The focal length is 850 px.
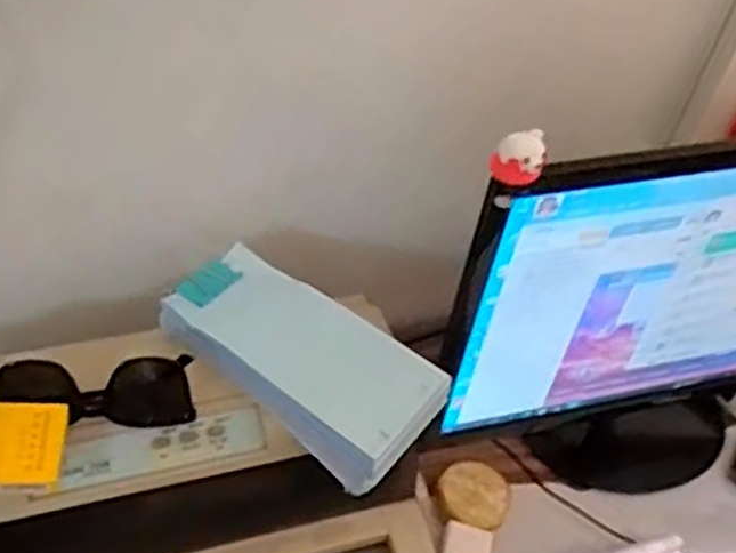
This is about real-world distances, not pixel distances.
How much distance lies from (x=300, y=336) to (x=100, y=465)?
0.18 m

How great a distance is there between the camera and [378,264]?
0.94 metres

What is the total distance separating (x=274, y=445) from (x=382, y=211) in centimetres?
34.9

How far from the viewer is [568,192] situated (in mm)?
581

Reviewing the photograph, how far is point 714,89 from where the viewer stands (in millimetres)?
862

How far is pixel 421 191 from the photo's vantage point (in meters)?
0.90

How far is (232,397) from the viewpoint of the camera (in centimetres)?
62.1

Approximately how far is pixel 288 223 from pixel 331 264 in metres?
0.08

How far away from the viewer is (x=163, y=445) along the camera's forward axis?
0.60 m

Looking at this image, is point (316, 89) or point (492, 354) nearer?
point (492, 354)

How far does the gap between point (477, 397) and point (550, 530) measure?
189mm

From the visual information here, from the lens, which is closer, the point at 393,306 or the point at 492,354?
the point at 492,354

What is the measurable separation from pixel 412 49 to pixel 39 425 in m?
0.46

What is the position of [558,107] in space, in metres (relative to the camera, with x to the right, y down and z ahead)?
(0.189, -0.168, 0.872)

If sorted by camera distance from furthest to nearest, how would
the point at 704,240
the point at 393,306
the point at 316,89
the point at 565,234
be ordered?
1. the point at 393,306
2. the point at 316,89
3. the point at 704,240
4. the point at 565,234

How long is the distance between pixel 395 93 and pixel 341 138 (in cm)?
6.6

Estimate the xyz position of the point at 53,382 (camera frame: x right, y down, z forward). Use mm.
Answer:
(-217, 73, 568)

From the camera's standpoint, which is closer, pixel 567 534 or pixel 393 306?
pixel 567 534

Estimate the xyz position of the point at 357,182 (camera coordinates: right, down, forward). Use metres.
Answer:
(-0.011, -0.095, 0.862)

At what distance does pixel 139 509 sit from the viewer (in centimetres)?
71.2

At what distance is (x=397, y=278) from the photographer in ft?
3.15

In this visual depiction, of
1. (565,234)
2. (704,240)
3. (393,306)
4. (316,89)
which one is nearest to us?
(565,234)

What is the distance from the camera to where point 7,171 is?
0.65 metres
